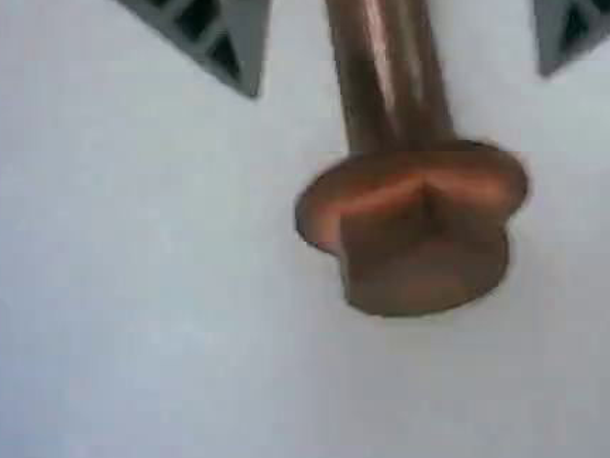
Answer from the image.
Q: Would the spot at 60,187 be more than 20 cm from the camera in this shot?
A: No
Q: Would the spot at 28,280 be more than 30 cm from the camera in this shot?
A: No
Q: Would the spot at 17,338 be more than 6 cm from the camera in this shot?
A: Yes
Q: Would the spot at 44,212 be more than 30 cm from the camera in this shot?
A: No
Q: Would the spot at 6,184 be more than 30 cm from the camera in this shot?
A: No
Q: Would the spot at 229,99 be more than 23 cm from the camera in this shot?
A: No
